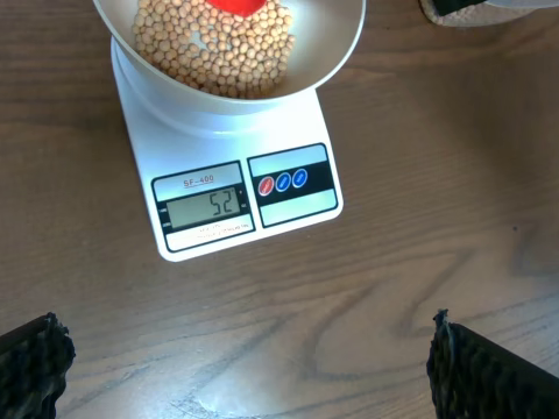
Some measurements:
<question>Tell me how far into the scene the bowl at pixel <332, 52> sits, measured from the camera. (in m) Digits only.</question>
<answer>0.242</answer>
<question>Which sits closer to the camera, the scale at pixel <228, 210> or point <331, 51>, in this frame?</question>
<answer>point <331, 51></answer>
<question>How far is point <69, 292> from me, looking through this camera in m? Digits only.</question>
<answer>0.253</answer>
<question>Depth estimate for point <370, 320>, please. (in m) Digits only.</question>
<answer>0.325</answer>
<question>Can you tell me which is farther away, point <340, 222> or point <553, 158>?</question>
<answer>point <553, 158></answer>
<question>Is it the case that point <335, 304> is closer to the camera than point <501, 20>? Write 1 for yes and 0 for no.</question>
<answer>1</answer>
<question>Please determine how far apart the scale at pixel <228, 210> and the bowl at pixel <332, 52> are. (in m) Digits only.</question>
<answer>0.129</answer>
